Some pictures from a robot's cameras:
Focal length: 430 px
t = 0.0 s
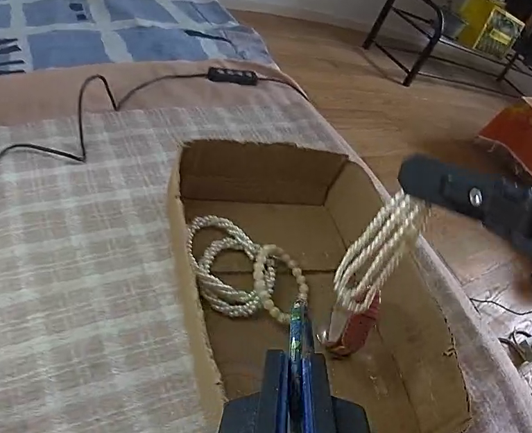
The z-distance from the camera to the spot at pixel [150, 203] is 36.2 cm.
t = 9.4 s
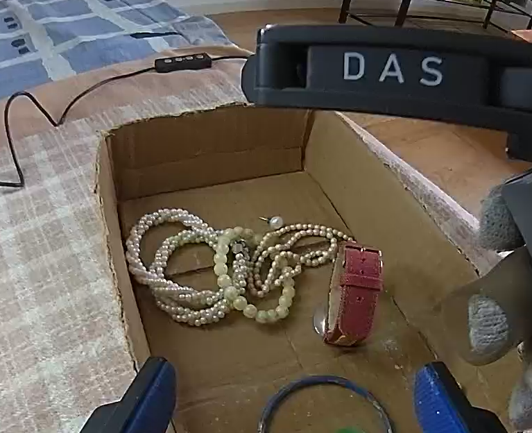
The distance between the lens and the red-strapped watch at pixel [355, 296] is 20.3 cm.
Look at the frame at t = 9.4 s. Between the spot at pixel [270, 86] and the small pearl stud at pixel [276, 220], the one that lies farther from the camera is the small pearl stud at pixel [276, 220].
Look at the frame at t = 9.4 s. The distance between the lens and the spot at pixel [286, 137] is 33.0 cm.
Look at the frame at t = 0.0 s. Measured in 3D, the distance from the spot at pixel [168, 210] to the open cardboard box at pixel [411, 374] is 23.1 cm.
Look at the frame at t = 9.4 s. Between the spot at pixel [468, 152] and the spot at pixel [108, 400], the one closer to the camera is the spot at pixel [108, 400].
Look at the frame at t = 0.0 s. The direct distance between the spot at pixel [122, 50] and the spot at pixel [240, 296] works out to 42.8 cm.
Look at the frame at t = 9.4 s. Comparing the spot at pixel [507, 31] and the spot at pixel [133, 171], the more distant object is the spot at pixel [507, 31].
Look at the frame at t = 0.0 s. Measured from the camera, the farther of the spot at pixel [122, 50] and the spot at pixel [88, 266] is the spot at pixel [122, 50].
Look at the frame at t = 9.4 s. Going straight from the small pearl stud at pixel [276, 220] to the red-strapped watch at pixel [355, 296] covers 10.9 cm.
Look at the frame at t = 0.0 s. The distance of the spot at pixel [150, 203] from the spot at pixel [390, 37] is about 215.2 cm.
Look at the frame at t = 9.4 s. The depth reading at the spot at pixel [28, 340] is 21.7 cm.
